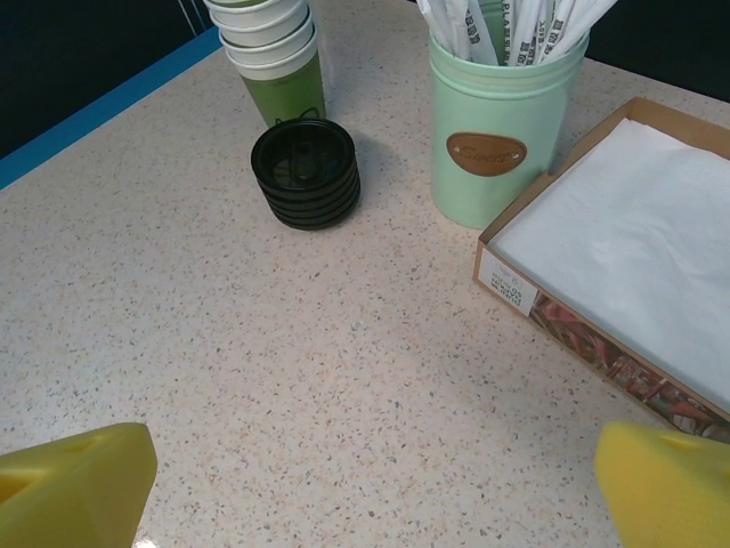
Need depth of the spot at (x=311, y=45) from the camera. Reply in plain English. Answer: The depth of the spot at (x=311, y=45) is 41.9 cm.
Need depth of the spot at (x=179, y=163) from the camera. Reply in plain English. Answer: The depth of the spot at (x=179, y=163) is 50.8 cm.
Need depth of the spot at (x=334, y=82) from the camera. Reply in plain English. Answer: The depth of the spot at (x=334, y=82) is 54.9 cm.
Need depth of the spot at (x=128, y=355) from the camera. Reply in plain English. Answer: The depth of the spot at (x=128, y=355) is 38.1 cm.
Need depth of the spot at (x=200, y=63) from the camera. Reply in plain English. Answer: The depth of the spot at (x=200, y=63) is 61.6 cm.
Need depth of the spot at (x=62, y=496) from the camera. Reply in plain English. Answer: The depth of the spot at (x=62, y=496) is 6.8 cm.
